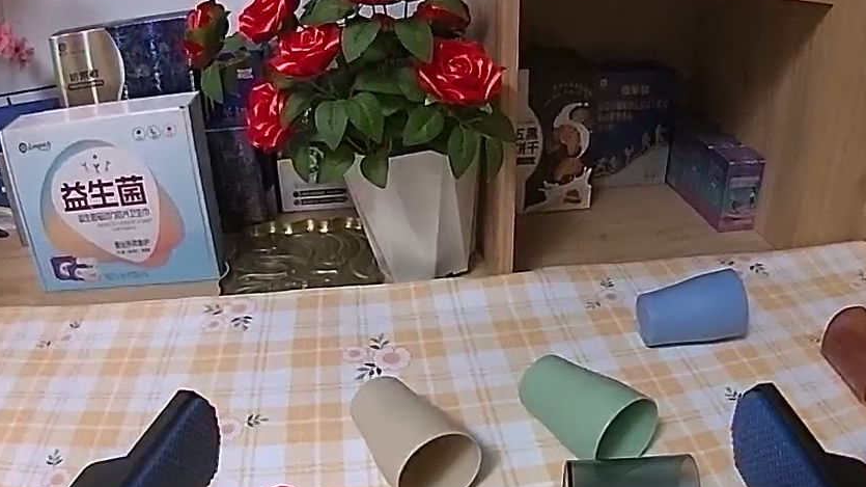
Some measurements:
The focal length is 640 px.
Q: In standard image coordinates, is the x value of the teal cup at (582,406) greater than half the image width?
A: yes
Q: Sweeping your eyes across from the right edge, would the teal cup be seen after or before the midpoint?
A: before
